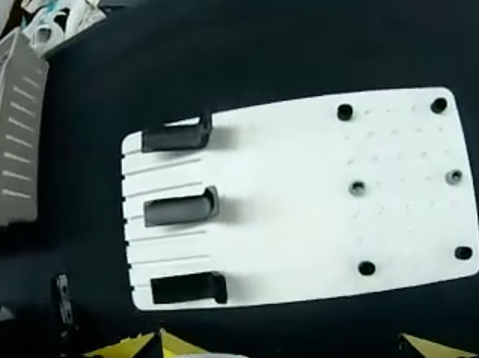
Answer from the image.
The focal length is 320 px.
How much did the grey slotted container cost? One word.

Unknown

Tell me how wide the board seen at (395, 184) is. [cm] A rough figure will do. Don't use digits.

Sixteen centimetres

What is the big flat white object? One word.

Board

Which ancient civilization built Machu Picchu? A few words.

The Inca civilization

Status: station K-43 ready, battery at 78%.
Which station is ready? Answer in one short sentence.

Station K-43 is ready.

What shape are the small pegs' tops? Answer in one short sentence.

The small pegs' tops look round.

